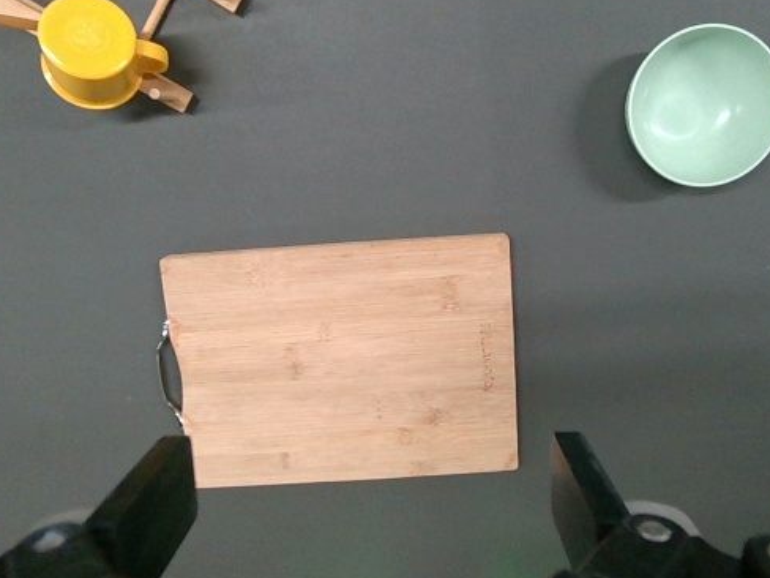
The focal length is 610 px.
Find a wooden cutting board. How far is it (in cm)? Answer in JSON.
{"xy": [340, 360], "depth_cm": 59.3}
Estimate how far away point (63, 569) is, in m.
0.097
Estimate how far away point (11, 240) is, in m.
0.587
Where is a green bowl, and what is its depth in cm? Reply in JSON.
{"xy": [709, 93], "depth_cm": 55.1}
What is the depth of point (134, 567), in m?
0.119
